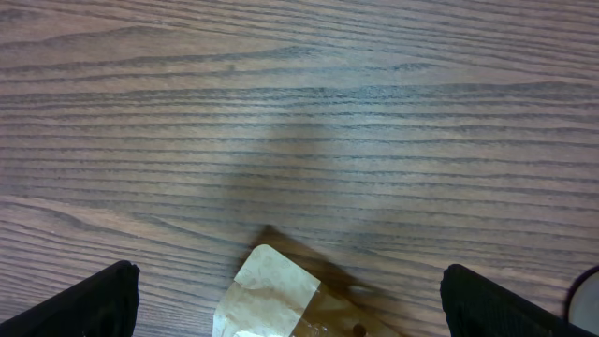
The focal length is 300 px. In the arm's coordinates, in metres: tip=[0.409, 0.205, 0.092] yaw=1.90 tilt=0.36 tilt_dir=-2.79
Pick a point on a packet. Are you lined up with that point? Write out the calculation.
Packet: at (277, 303)
Where the gripper would land: (298, 212)
Offset right in the image ≈ -0.011 m
Offset up in the image ≈ -0.046 m
Image right, in the arm's axes = (cos(yaw), sin(yaw)) = (cos(1.90), sin(1.90)) = (-0.323, 0.946)
Image up, in the arm's axes = (-sin(yaw), cos(yaw)) = (-0.946, -0.323)
Move = offset right × image right + offset up × image up = -0.011 × (-0.323, 0.946) + (-0.046) × (-0.946, -0.323) = (0.047, 0.004) m
Target = tip + move = (0.409, 0.205) + (0.047, 0.004) = (0.456, 0.209) m
Distance to move = √(0.047² + 0.004²) = 0.047 m
Lined up (within 0.02 m)? 0.047 ≥ 0.02, so no
